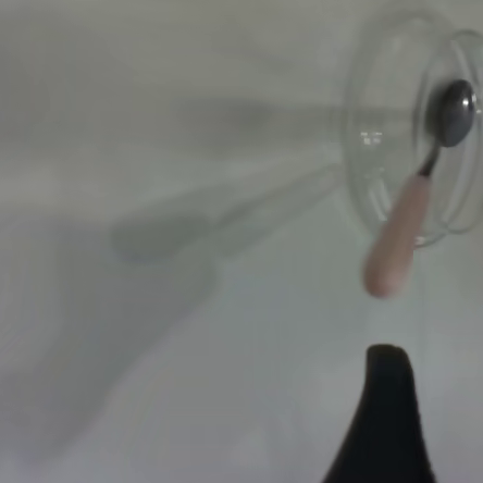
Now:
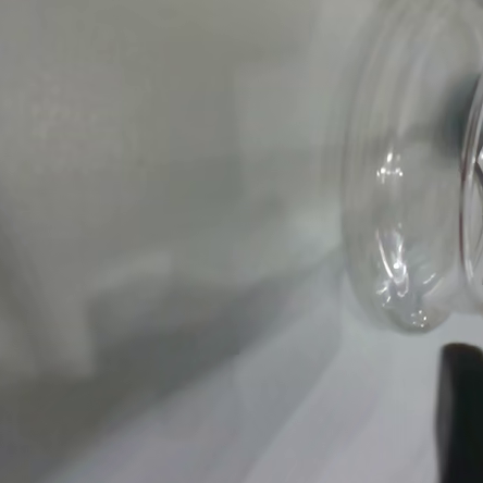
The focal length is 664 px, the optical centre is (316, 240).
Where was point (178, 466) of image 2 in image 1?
[234, 267]
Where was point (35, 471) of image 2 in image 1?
[160, 223]
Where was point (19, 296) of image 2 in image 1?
[163, 127]
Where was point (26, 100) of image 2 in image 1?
[177, 32]
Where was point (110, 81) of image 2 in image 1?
[216, 32]
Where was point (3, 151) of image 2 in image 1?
[165, 53]
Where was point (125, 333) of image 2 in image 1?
[211, 170]
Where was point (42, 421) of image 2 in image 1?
[167, 198]
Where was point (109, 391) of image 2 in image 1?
[200, 199]
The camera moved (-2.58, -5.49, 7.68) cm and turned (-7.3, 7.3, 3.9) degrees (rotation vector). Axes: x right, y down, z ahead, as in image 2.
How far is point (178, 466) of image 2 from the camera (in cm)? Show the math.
Match in image 1: (234, 267)
Lens distortion: small
With the camera's turn undone = (234, 267) rotated by (7.3, -7.3, -3.9) degrees = (145, 190)
Disparity in y = 190 - 466 = -276 px
Pixels from centre = 190 - 240 = -50 px
Depth = (focal length × move down - pixels from centre × move ahead) / disparity = (664 × (-5.49) - (-50) × 7.68) / (-276) = (-3645.36 - (-384)) / (-276) = -3261.36 / (-276) = 11.8 cm
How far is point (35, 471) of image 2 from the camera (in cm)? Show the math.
Match in image 1: (160, 223)
Lens distortion: small
With the camera's turn undone = (160, 223) rotated by (7.3, -7.3, -3.9) degrees = (61, 149)
Disparity in y = 149 - 471 = -322 px
Pixels from centre = 149 - 240 = -91 px
Depth = (focal length × move down - pixels from centre × move ahead) / disparity = (664 × (-5.49) - (-91) × 7.68) / (-322) = (-3645.36 - (-698.88)) / (-322) = -2946.48 / (-322) = 9.2 cm
